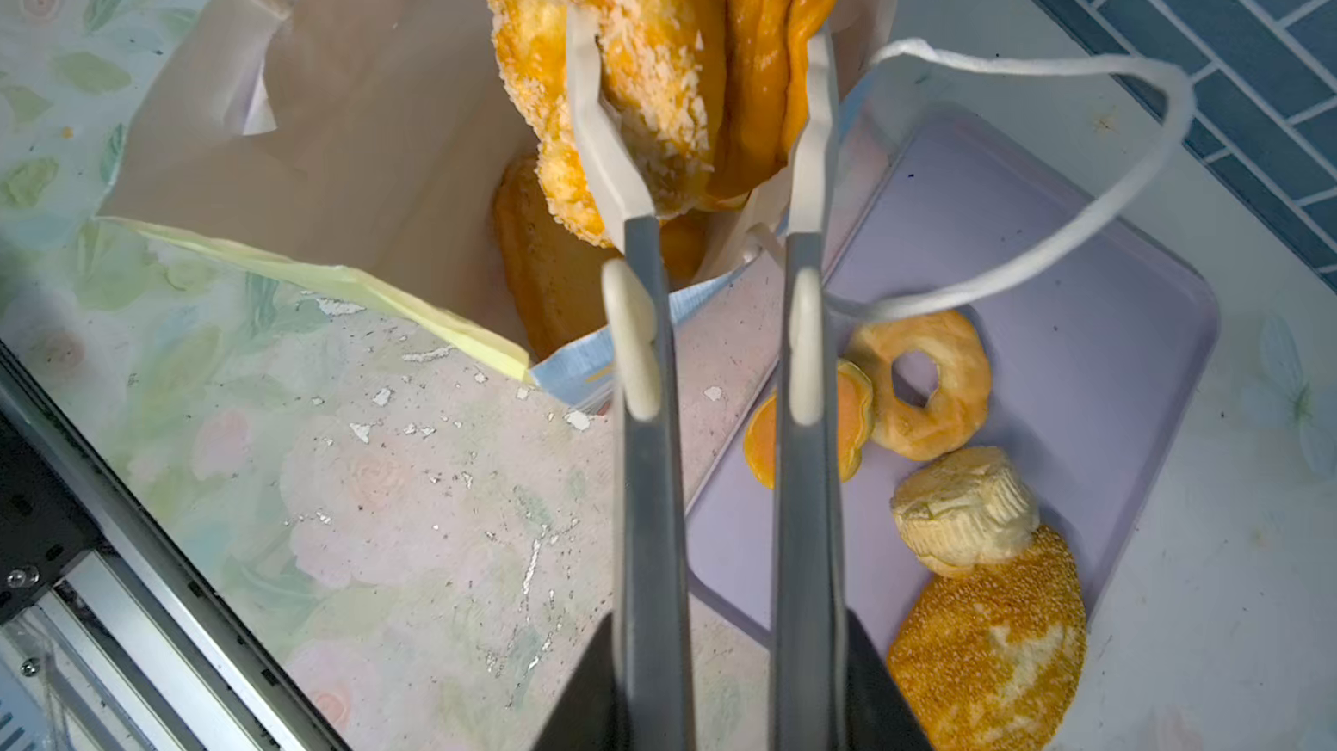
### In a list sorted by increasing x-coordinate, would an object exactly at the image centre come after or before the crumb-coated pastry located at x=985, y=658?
Before

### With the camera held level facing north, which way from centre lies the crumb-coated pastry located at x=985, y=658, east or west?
East

